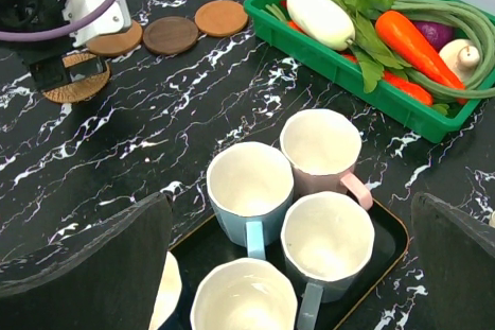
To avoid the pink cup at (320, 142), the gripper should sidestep left.
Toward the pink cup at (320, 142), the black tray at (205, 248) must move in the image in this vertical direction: up.
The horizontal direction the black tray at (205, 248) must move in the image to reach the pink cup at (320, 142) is right.
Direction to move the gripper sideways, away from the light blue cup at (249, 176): right.
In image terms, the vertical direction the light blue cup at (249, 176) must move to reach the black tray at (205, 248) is down.
